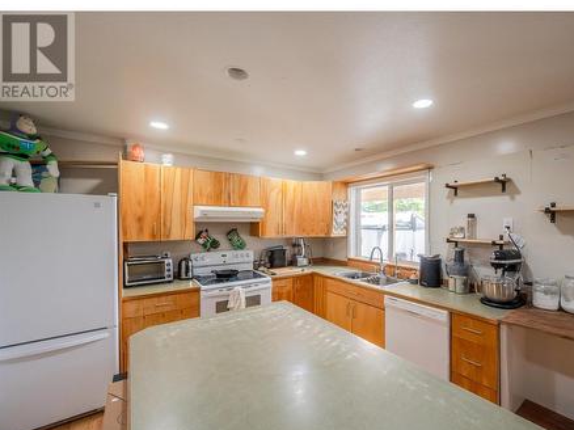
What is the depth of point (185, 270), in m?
2.955
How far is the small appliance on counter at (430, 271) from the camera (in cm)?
261.1
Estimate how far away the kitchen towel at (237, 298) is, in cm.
260.9
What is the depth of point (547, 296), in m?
1.934
